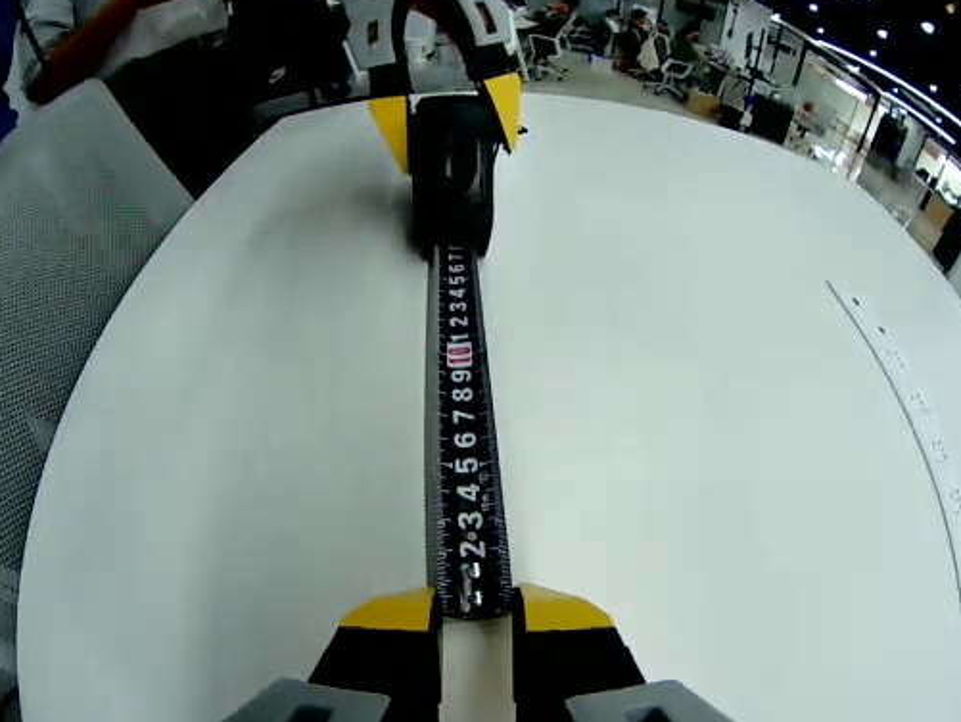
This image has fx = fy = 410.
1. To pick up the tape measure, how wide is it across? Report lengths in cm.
The tape measure has a width of 2.2 centimetres.
